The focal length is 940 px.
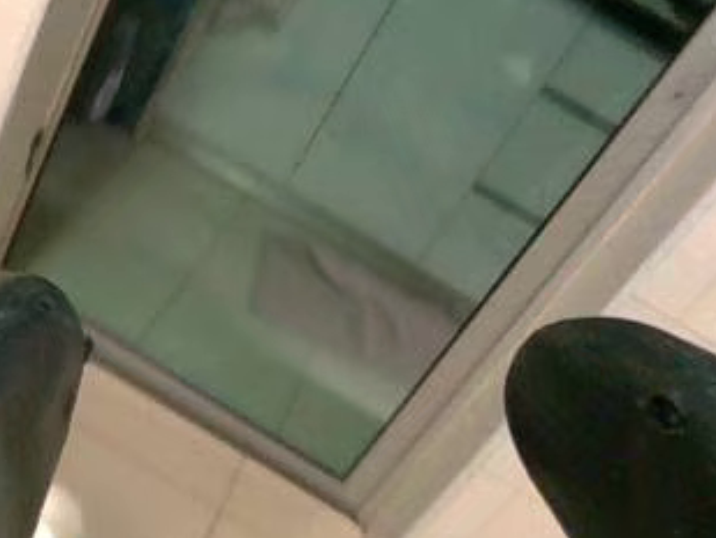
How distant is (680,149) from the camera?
911 millimetres

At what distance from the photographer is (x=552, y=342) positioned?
9.8 centimetres

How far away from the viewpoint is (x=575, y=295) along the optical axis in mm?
949

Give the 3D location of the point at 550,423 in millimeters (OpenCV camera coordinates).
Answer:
(19, 16, 98)

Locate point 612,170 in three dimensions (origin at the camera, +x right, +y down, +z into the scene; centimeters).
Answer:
(25.3, -10.1, 98.4)

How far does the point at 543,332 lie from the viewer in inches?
3.96

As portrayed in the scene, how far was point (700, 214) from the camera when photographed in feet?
2.875

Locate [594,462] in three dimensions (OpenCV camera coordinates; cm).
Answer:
(2.2, 1.8, 9.0)

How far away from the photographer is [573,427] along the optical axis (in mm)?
94

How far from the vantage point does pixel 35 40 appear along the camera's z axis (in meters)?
1.018

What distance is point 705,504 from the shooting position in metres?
0.075

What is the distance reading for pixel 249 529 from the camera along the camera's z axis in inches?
44.80
